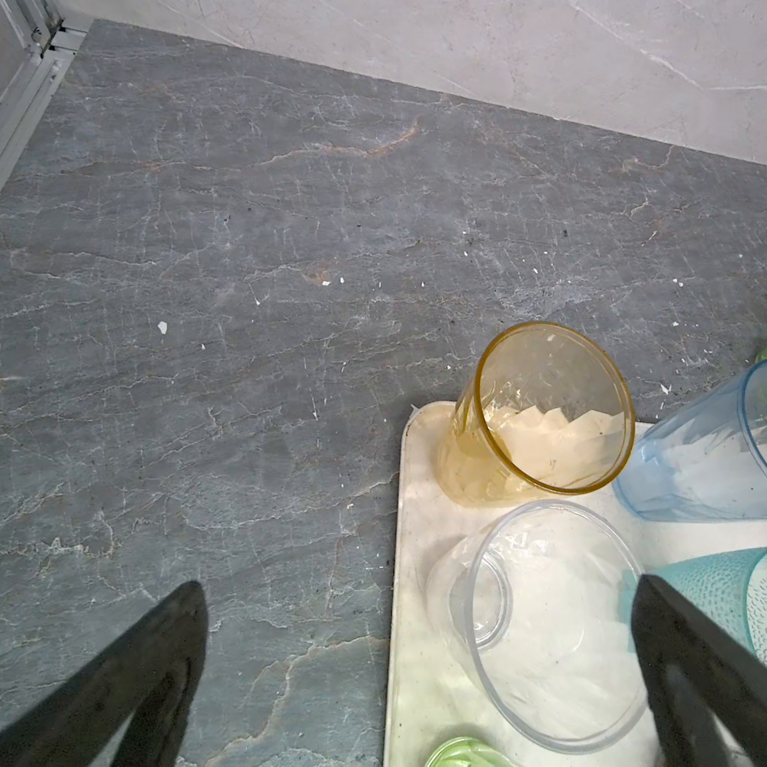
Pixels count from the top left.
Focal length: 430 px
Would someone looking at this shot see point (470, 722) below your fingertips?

Yes

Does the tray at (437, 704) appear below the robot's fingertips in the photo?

Yes

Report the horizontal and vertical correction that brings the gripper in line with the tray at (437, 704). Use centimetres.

Right by 1.0 centimetres, then down by 21.1 centimetres

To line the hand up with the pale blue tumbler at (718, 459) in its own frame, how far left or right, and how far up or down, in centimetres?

Right by 17.0 centimetres, then down by 6.7 centimetres

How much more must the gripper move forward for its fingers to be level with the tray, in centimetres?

About 8.9 centimetres

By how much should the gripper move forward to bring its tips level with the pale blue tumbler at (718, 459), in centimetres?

About 13.5 centimetres

